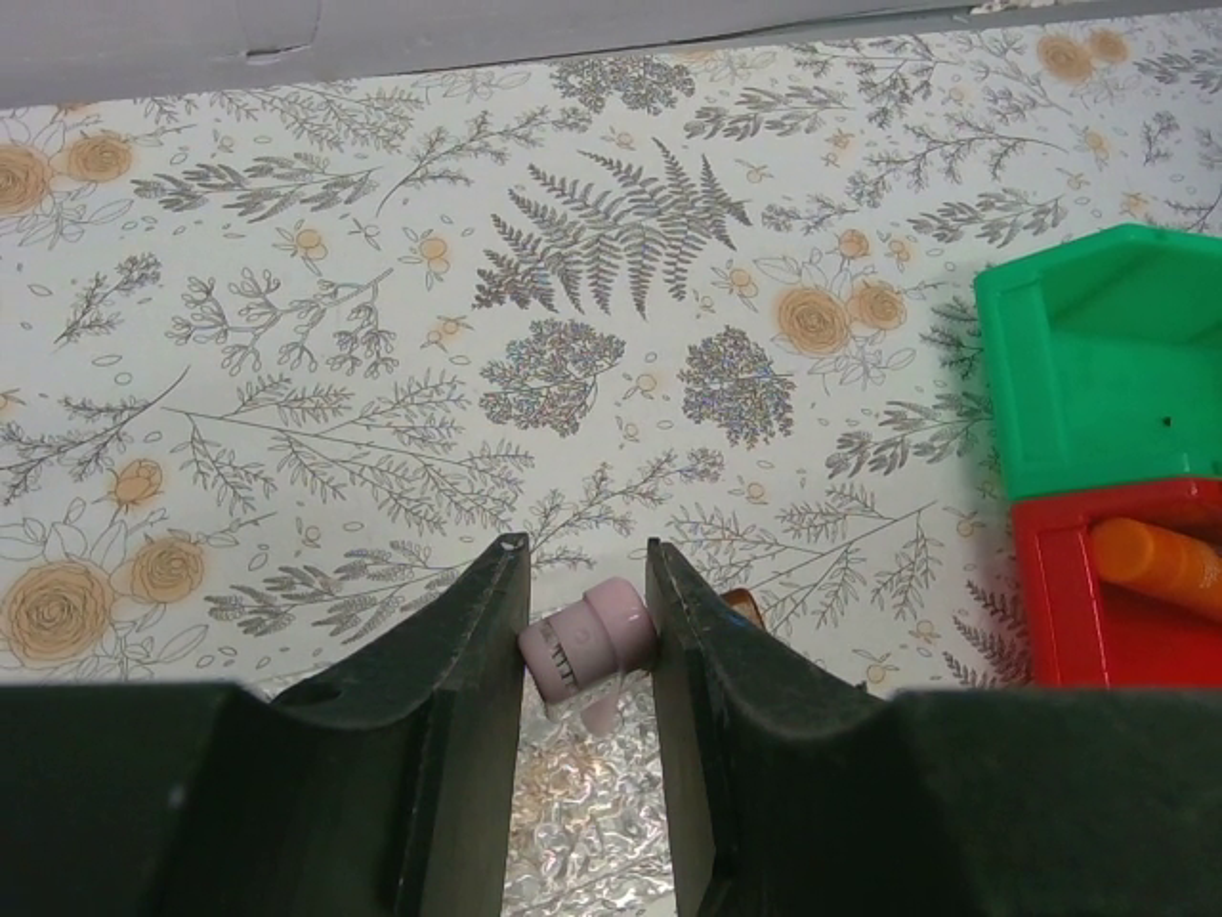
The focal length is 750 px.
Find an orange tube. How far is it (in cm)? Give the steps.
Position in the image: (1156, 562)
Edge pixels: (1149, 594), (1171, 531)
Span in the image = √((1171 − 1149)² + (594 − 531)²) = 67 px
Physical span ≈ 2.8 cm
Distance from the camera = focal length × physical span / span in the image = 750 × 2.8 / 67 = 31.3 cm
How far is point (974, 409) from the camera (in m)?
0.385
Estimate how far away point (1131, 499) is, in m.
0.308
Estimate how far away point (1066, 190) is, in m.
0.447
